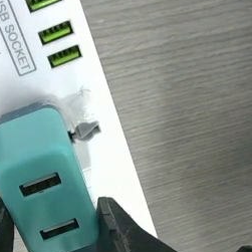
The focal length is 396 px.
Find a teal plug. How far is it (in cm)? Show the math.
Location: (44, 194)
Edge pixels: (1, 197), (81, 169)
Apparent size = √((81 - 1)² + (197 - 169)²) = 85 px
Actual size ≈ 2.6 cm
Depth = focal length × actual size / apparent size = 396 × 2.6 / 85 = 12.1 cm
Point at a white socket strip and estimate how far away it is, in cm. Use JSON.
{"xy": [37, 64], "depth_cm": 14.8}
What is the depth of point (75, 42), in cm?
14.7
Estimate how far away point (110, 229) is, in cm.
10.9
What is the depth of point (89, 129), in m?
0.161
